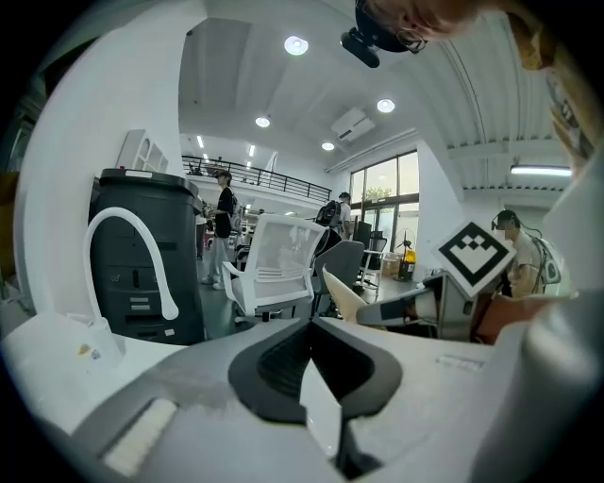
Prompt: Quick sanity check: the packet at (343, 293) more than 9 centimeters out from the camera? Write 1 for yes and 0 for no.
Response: 1

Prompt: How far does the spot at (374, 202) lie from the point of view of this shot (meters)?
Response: Around 5.030 meters

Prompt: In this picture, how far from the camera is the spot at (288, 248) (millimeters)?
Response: Around 807 millimeters

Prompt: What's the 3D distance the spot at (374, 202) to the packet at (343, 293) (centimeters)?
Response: Around 571.7 centimeters

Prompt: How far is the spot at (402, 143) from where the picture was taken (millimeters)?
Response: Around 3538 millimeters

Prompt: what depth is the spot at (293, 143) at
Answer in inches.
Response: Around 209.1 inches

